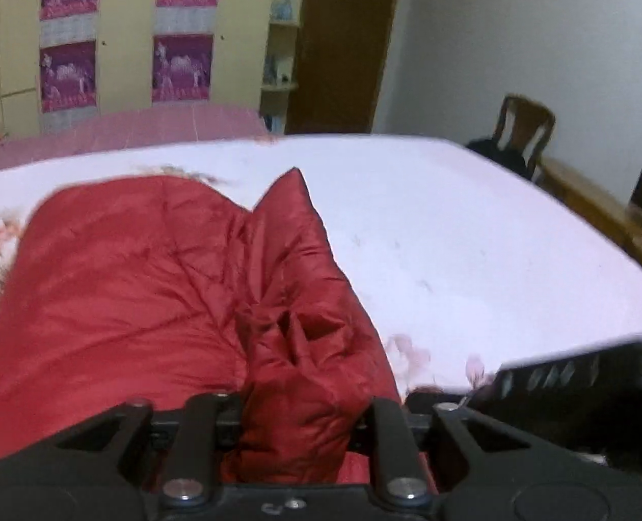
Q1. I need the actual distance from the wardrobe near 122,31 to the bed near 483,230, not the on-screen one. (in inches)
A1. 86.4 inches

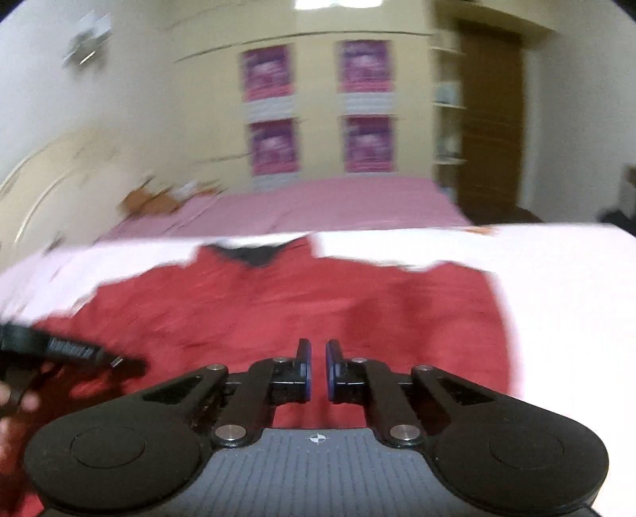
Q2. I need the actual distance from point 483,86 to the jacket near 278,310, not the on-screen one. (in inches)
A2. 111.1 inches

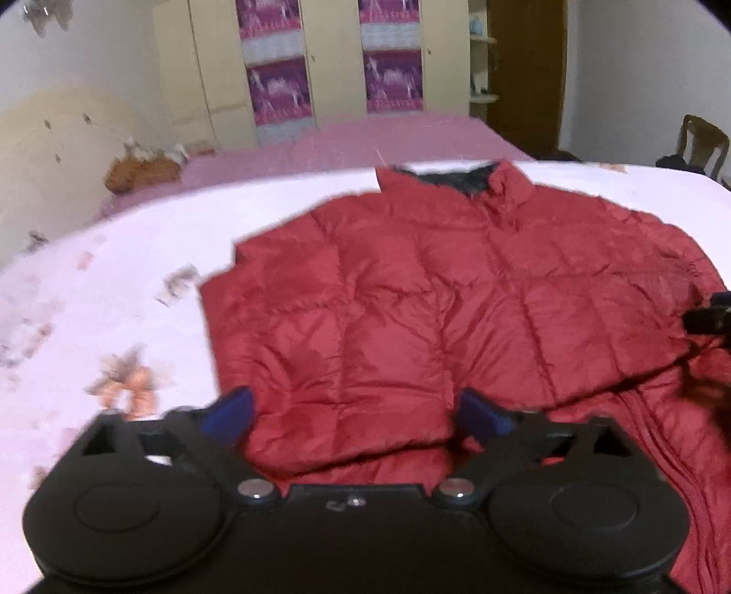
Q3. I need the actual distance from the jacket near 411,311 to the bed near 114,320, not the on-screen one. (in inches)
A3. 9.2 inches

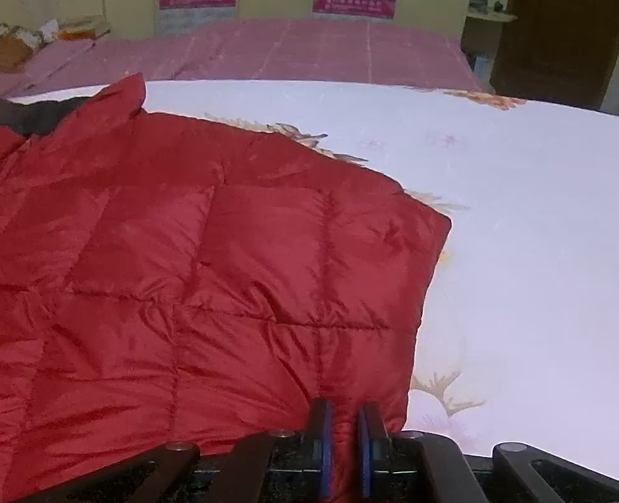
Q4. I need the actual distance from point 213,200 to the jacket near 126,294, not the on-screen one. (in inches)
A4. 2.7 inches

